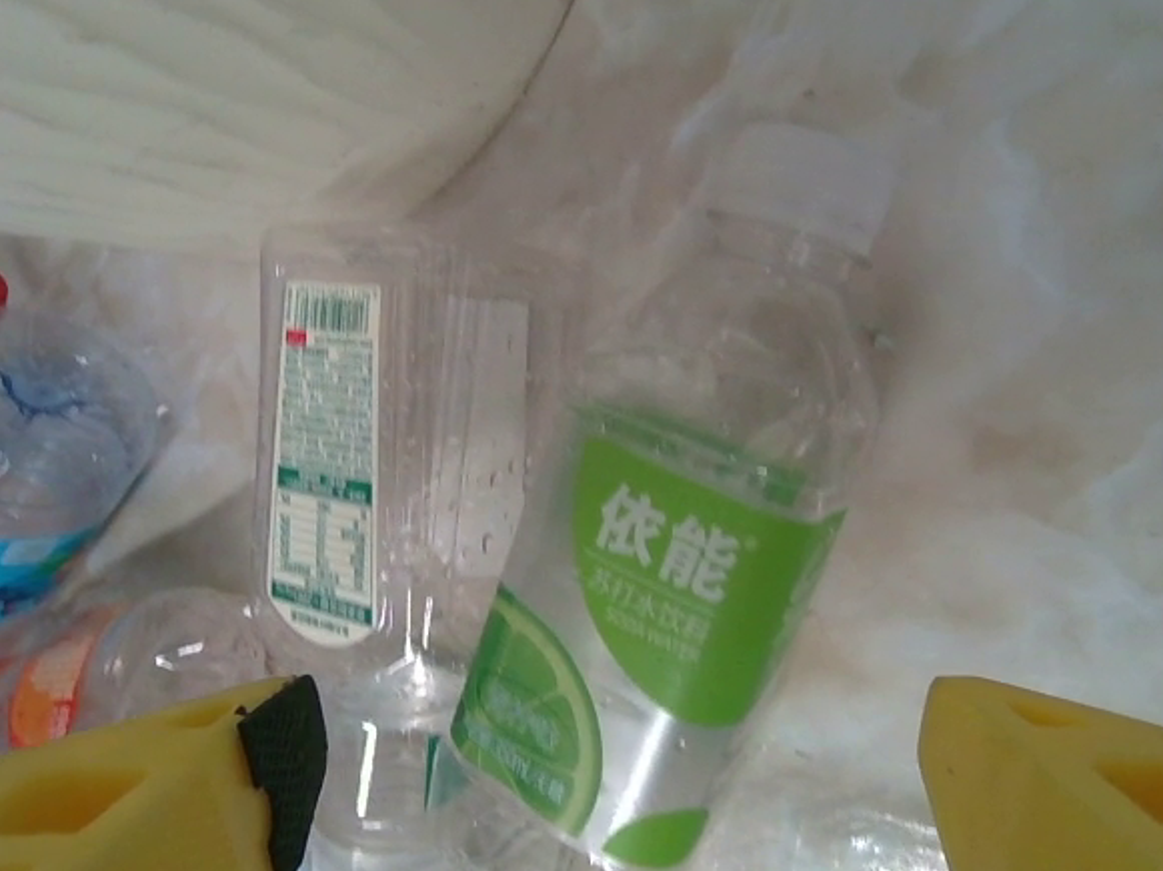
Q: Which is at less depth: the barcode located at column 333, row 311 or the bottle located at column 681, row 521?
A: The bottle is the nearer one.
Q: depth of the white label located at column 329, row 355
Use centimetres.
A: 16.4 cm or so.
Q: Okay, and how long is the white label located at column 329, row 355? Use centimetres.
A: I make the white label located at column 329, row 355 about 7.7 cm.
